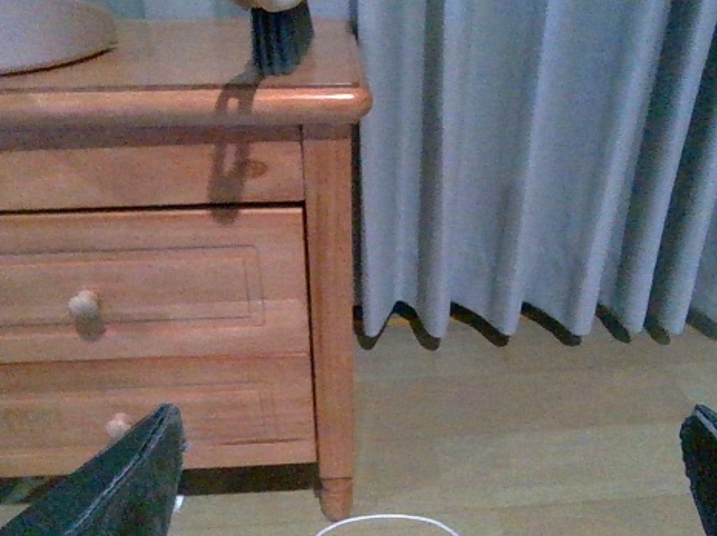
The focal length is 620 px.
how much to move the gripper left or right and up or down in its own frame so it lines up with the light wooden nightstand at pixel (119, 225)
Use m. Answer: Aligning the claw with the light wooden nightstand at pixel (119, 225) in the gripper's frame takes 0.213 m left and 0.128 m down.
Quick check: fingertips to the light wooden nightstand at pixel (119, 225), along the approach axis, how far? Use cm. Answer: 36.8 cm or so.
